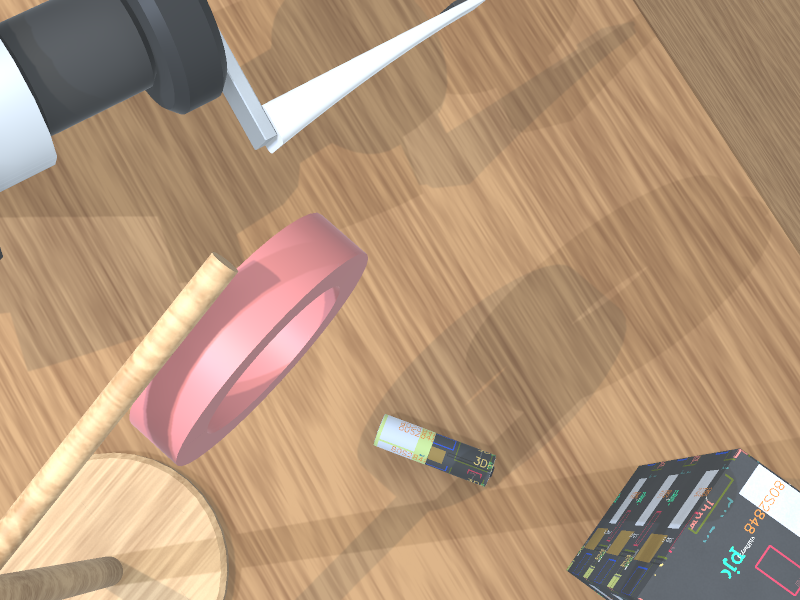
<question>Say the depth of the battery at (435, 450). (Unit: mm)</question>
<answer>approx. 702 mm</answer>
<question>Say the depth of pixel (222, 60). (Unit: mm)</question>
<answer>approx. 532 mm</answer>
<question>Say the depth of pixel (81, 530). (Unit: mm)</question>
<answer>approx. 700 mm</answer>
<question>Say the depth of pixel (260, 326). (Unit: mm)</question>
<answer>approx. 453 mm</answer>
<question>Say the depth of pixel (621, 260). (Unit: mm)</question>
<answer>approx. 737 mm</answer>
<question>Say the depth of pixel (694, 237). (Unit: mm)</question>
<answer>approx. 739 mm</answer>
<question>In this photo, does pixel (224, 309) lie less than 700 mm from the point the shot was taken from? Reply YES or NO.</question>
<answer>YES</answer>
<question>Estimate the camera's range to pixel (23, 5). (Unit: mm)</question>
<answer>approx. 762 mm</answer>
